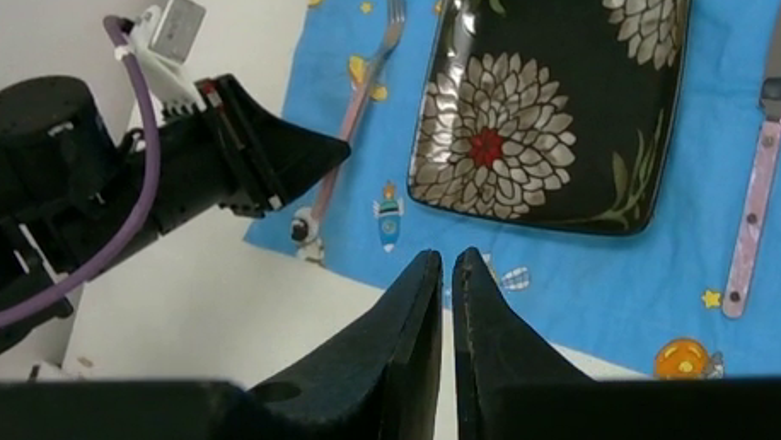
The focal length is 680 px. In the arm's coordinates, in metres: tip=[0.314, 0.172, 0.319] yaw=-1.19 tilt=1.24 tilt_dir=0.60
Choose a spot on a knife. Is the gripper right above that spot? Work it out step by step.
Knife: at (778, 87)
Spot straight below the gripper: (742, 331)
Error right in the image ≈ 0.040 m
Error up in the image ≈ 0.137 m
Image right, in the arm's axes = (cos(yaw), sin(yaw)) = (cos(-1.19), sin(-1.19)) = (0.372, -0.928)
Image up, in the arm's axes = (-sin(yaw), cos(yaw)) = (0.928, 0.372)
Move = error right × image right + error up × image up = 0.040 × (0.372, -0.928) + 0.137 × (0.928, 0.372) = (0.142, 0.014) m
Goal = tip + move = (0.314, 0.172) + (0.142, 0.014) = (0.456, 0.186) m
Length of the move = √(0.142² + 0.014²) = 0.143 m
Lined up (within 0.02 m)? 0.143 ≥ 0.02, so no
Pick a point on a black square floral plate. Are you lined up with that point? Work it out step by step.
Black square floral plate: at (555, 79)
Spot straight below the gripper: (742, 331)
Error right in the image ≈ -0.100 m
Error up in the image ≈ 0.176 m
Image right, in the arm's axes = (cos(yaw), sin(yaw)) = (cos(-1.19), sin(-1.19)) = (0.372, -0.928)
Image up, in the arm's axes = (-sin(yaw), cos(yaw)) = (0.928, 0.372)
Move = error right × image right + error up × image up = -0.100 × (0.372, -0.928) + 0.176 × (0.928, 0.372) = (0.126, 0.158) m
Goal = tip + move = (0.314, 0.172) + (0.126, 0.158) = (0.440, 0.330) m
Length of the move = √(0.126² + 0.158²) = 0.202 m
Lined up (within 0.02 m)? 0.202 ≥ 0.02, so no
